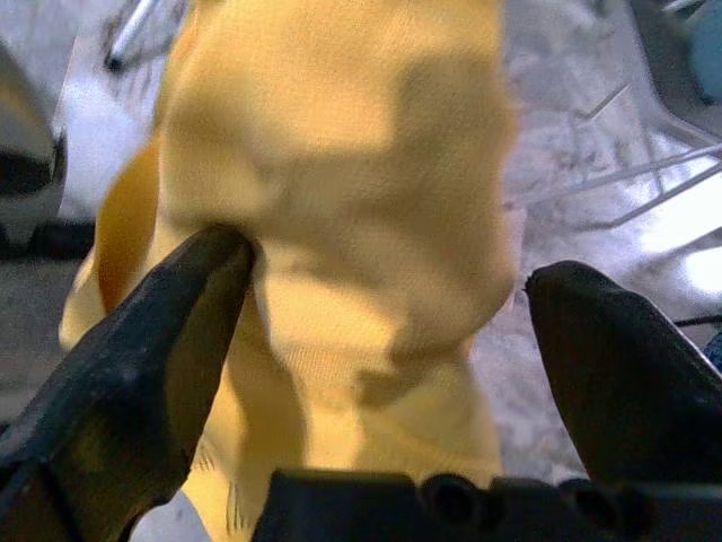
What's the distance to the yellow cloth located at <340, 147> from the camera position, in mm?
That's 79 millimeters.
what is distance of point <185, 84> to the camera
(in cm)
Roughly 8.3 centimeters.
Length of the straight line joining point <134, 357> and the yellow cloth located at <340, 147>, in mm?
About 46 millimeters apart.
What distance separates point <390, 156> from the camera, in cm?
Roughly 7.7 centimeters from the viewpoint.
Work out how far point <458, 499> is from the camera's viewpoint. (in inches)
It's roughly 2.1 inches from the lens.
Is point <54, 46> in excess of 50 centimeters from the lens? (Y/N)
Y
